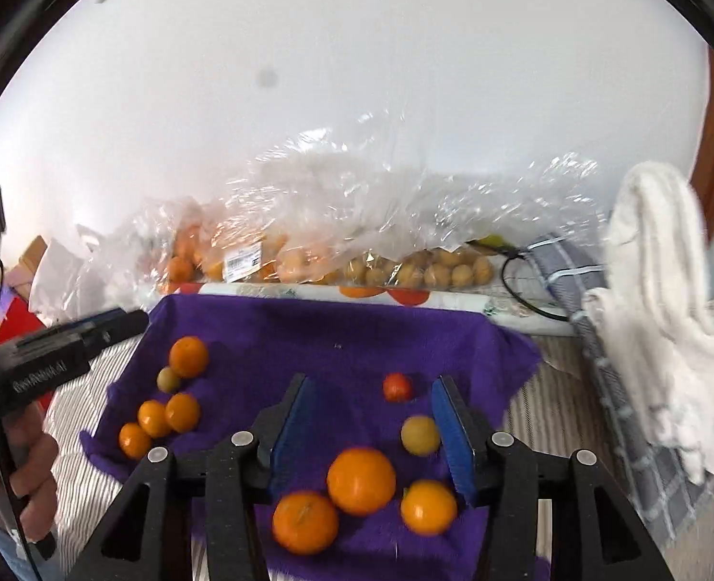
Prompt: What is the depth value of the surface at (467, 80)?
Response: 0.226m.

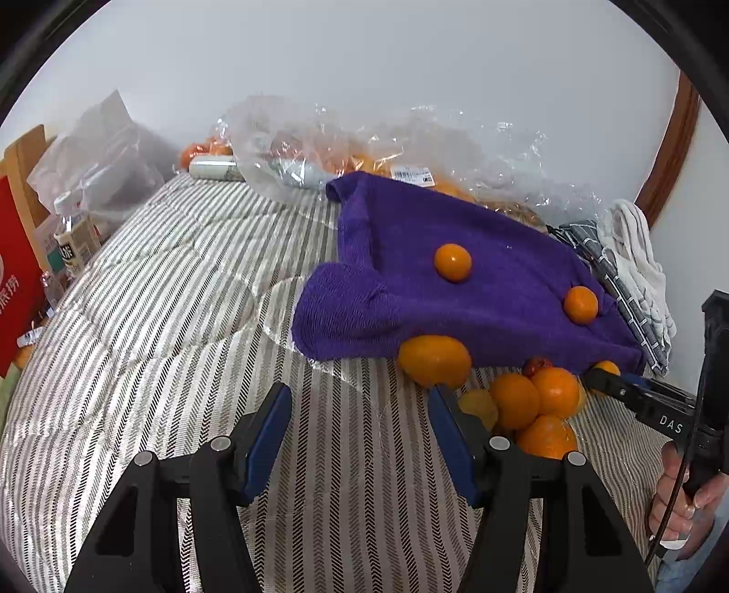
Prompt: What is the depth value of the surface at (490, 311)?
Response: 0.213m.

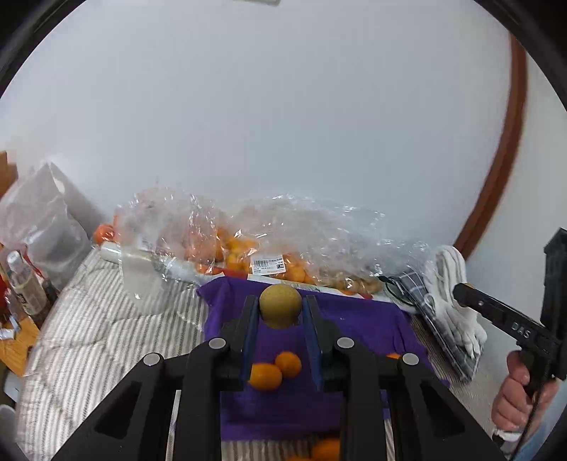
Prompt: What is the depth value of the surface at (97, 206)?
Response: 0.353m.

